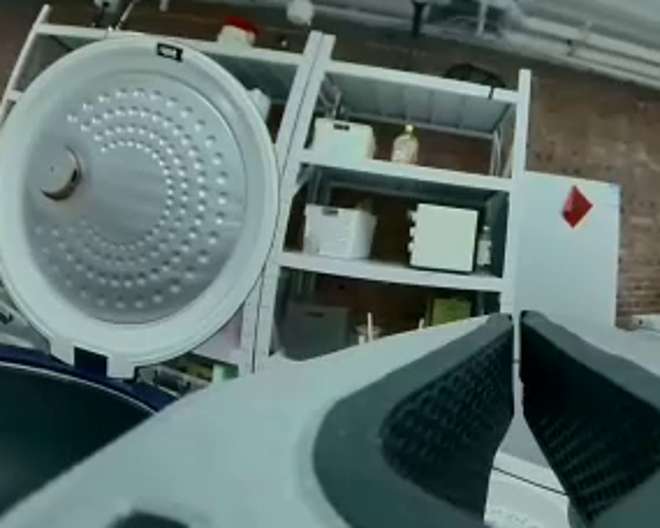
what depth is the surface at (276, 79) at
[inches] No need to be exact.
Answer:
It's roughly 67 inches from the lens.
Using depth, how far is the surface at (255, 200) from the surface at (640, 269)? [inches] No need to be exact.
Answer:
Estimated: 94 inches.
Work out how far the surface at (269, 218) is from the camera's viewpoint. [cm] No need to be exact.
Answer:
30 centimeters or so.
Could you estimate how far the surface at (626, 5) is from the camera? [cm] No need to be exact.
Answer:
The camera is 122 centimeters from the surface at (626, 5).
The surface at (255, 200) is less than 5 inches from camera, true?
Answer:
No
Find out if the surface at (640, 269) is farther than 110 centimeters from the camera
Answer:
Yes
